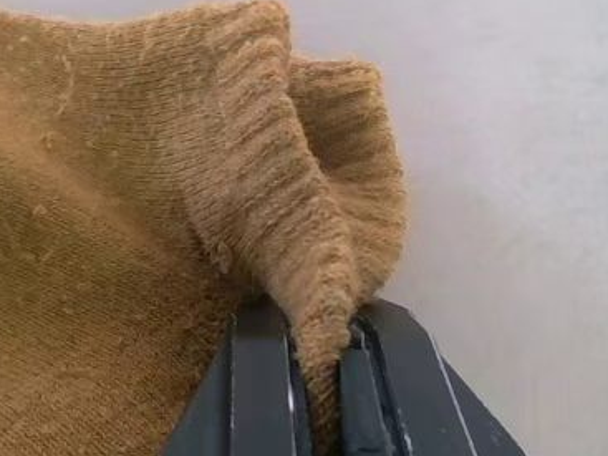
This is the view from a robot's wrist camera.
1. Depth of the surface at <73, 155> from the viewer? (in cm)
Around 10.0 centimetres.
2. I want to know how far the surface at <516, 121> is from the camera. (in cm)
About 13.5 centimetres from the camera.
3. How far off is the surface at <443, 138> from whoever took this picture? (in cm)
Somewhere near 12.9 centimetres.
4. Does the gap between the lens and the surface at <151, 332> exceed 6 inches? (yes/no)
No
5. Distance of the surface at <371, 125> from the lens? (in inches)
Roughly 3.9 inches.
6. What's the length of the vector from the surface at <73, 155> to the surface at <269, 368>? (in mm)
Around 53 millimetres, point to point.
